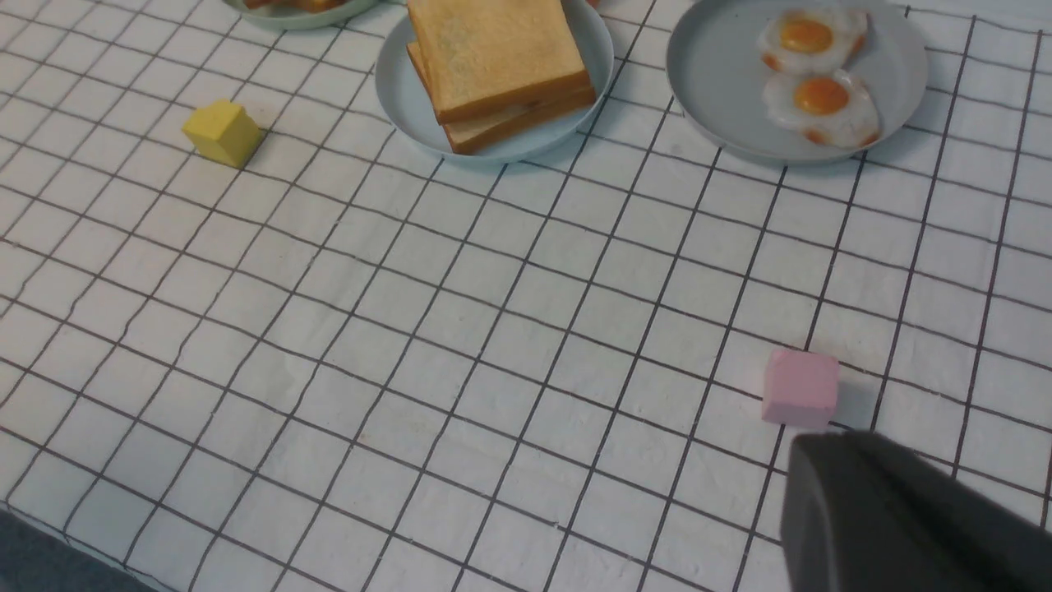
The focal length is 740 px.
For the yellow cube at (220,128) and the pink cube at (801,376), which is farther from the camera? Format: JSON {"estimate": "yellow cube"}
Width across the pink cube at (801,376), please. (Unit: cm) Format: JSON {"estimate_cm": 3.9}
